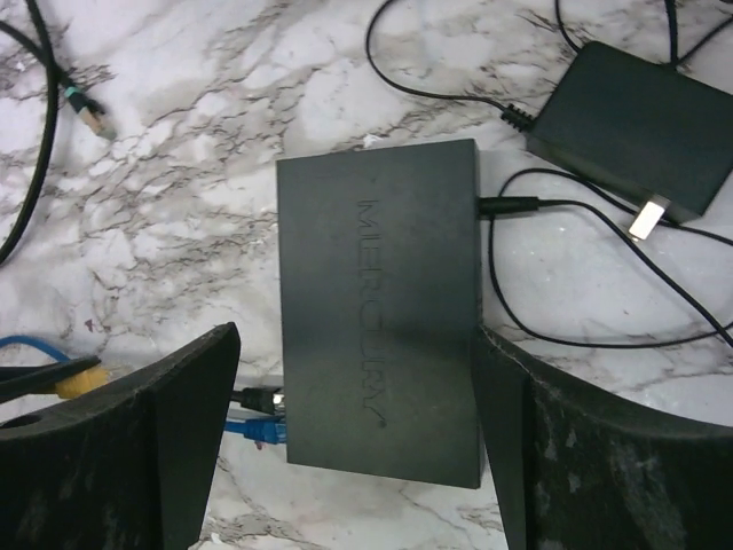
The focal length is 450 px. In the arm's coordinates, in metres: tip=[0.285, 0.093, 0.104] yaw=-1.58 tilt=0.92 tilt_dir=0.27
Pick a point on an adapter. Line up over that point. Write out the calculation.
Adapter: pixel (639, 128)
Where the gripper would land: (406, 319)
Error right in the image: about 0.095 m
Error up in the image: about 0.075 m
Image right, in the arm's axes = (cos(yaw), sin(yaw)) = (cos(-1.58), sin(-1.58)) = (-0.009, -1.000)
Image up, in the arm's axes = (-sin(yaw), cos(yaw)) = (1.000, -0.009)
Move = error right * image right + error up * image up = 0.095 * (-0.009, -1.000) + 0.075 * (1.000, -0.009) = (0.074, -0.096) m
New position = tip + move = (0.285, 0.093) + (0.074, -0.096) = (0.359, -0.003) m
Distance to move = sqrt(0.074^2 + (-0.096)^2) = 0.121 m
Lined up before the move (within 0.02 m)? 0.121 >= 0.02, so no
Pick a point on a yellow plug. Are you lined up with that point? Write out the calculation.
Yellow plug: pixel (77, 383)
Where the gripper would land: (406, 319)
Error right in the image: about -0.150 m
Error up in the image: about -0.028 m
Image right, in the arm's axes = (cos(yaw), sin(yaw)) = (cos(-1.58), sin(-1.58)) = (-0.009, -1.000)
Image up, in the arm's axes = (-sin(yaw), cos(yaw)) = (1.000, -0.009)
Move = error right * image right + error up * image up = -0.150 * (-0.009, -1.000) + (-0.028) * (1.000, -0.009) = (-0.027, 0.150) m
New position = tip + move = (0.285, 0.093) + (-0.027, 0.150) = (0.258, 0.243) m
Distance to move = sqrt((-0.027)^2 + 0.150^2) = 0.152 m
Lined up (within 0.02 m)? 0.152 >= 0.02, so no
